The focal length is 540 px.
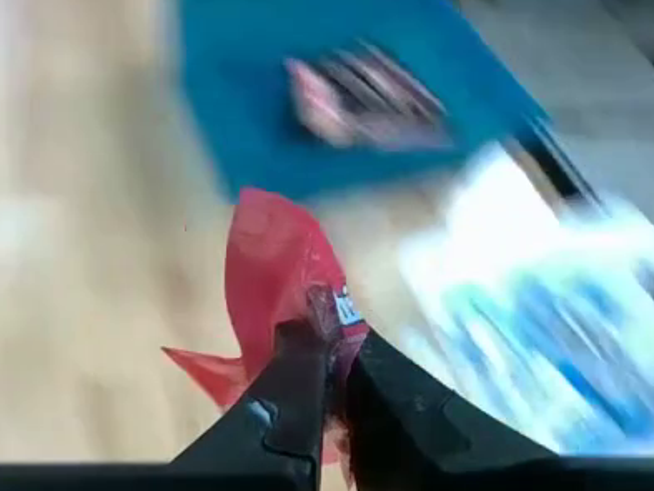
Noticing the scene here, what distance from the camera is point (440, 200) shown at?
1.442 ft

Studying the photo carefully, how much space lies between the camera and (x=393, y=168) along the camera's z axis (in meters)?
0.413

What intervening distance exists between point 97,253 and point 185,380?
3.76 inches

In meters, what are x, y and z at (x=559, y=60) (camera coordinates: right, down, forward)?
(0.943, -0.750, 2.285)

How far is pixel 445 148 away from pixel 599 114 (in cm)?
195.6

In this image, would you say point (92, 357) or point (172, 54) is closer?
point (92, 357)

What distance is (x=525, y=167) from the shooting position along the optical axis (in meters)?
0.500

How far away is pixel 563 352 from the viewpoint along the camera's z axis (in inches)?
13.91

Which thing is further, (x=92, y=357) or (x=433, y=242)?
(x=433, y=242)

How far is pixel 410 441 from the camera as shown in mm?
66

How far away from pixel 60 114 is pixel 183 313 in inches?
7.03

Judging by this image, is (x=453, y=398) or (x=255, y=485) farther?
(x=453, y=398)

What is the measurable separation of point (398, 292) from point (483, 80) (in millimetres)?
224

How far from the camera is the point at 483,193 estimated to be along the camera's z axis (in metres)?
0.462

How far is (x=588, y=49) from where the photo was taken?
8.027ft

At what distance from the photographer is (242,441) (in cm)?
6.0

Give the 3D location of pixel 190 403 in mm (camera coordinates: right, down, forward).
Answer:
(-73, 84, 281)

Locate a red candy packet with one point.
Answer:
[280, 282]
